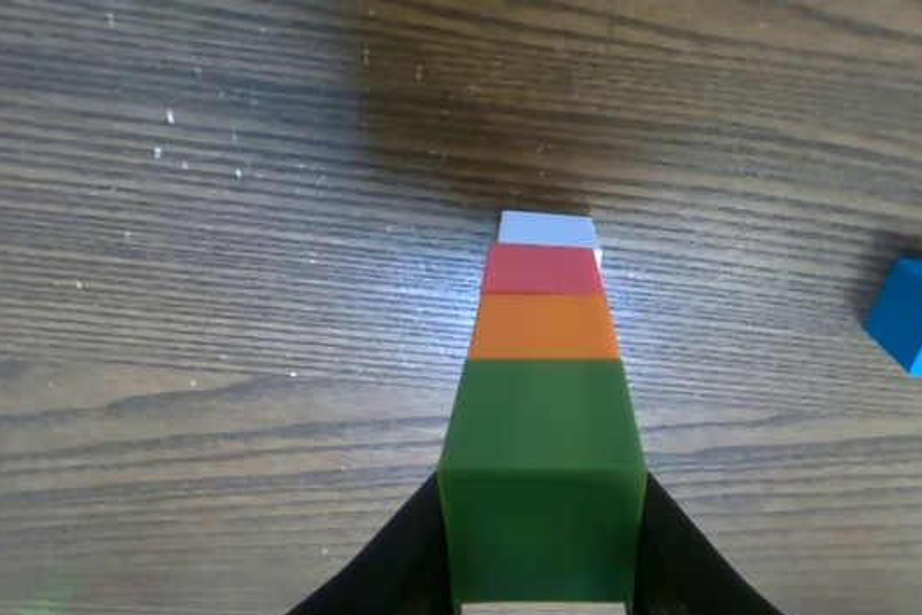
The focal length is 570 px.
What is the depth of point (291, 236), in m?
0.163
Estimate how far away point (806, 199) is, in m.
0.163
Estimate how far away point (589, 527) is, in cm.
7.7
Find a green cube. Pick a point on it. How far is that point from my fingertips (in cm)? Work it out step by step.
Where the fingertips would meet: at (549, 494), depth ~ 9.9 cm
Green cube: at (541, 467), depth ~ 7.3 cm
Forward = object depth - fingertip depth = 7.3 - 9.9 = -2.6 cm
Right of the fingertips ~ -0.1 cm
Down from the fingertips ~ -1.1 cm
Straight-line distance = sqrt(forward**2 + right**2 + down**2) = sqrt((-2.6)**2 + (-0.1)**2 + (-1.1)**2) = 2.8 cm
